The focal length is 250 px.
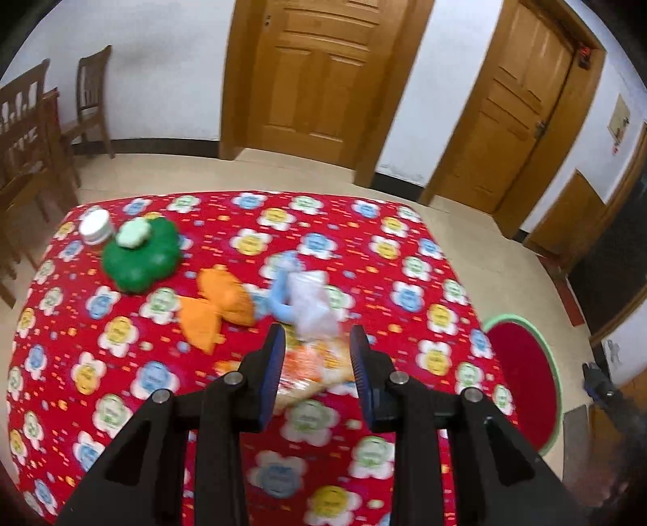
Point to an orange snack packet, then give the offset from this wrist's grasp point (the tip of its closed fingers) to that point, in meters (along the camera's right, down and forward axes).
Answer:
[311, 372], offset (-0.007, 0.039, 0.035)

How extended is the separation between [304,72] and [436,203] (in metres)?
1.257

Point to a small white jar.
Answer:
(96, 226)

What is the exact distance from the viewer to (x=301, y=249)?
0.875ft

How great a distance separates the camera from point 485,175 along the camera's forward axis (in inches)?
60.17

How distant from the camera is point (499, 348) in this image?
35.0cm

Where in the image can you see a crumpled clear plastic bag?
(309, 304)

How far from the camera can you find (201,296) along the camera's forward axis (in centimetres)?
20.6

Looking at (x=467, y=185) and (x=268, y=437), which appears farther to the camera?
(x=467, y=185)

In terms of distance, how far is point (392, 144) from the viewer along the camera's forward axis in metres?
1.268

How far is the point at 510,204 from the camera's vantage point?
1.576 meters

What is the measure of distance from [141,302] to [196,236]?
9.5 cm

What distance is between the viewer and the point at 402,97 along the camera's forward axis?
1.044 meters

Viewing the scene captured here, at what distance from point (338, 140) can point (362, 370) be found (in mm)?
1645

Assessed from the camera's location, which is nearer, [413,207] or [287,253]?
[287,253]

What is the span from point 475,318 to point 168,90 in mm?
1786

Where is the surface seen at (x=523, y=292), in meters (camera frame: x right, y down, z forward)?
(1.350, 0.166, 1.246)

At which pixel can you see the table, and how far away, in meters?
(425,291), 0.265 meters

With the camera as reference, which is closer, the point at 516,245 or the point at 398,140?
the point at 398,140

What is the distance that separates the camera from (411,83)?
0.972 m

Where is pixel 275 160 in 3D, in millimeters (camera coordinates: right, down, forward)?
(-293, -697, 1505)
